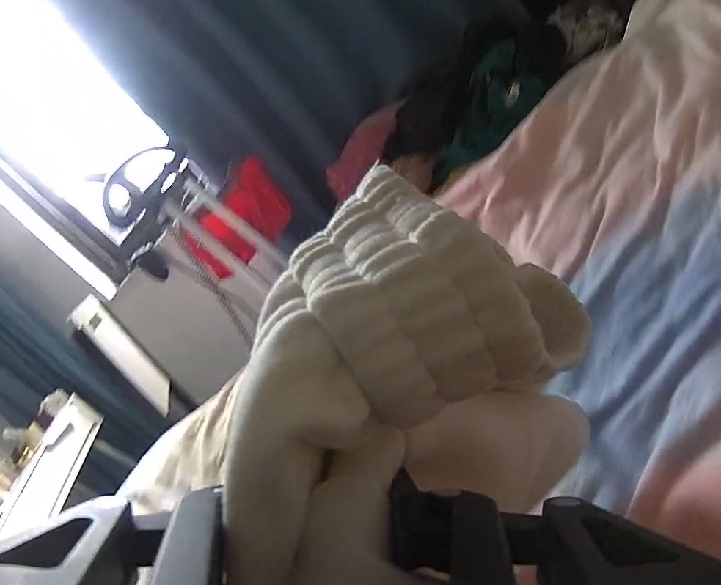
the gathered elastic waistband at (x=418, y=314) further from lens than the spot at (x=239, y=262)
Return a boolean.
False
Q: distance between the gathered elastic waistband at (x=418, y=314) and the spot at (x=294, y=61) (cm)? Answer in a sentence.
Measured point to point, the gathered elastic waistband at (x=418, y=314) and the spot at (x=294, y=61) are 180.0 centimeters apart.
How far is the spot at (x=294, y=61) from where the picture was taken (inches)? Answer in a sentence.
The spot at (x=294, y=61) appears at a camera distance of 67.1 inches.
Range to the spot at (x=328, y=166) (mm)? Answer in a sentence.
The spot at (x=328, y=166) lies at roughly 1649 millimeters from the camera.
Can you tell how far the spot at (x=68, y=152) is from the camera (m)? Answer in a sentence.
The spot at (x=68, y=152) sits 1.980 meters from the camera.
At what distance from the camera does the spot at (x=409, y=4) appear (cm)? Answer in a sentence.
The spot at (x=409, y=4) appears at a camera distance of 162.3 centimeters.
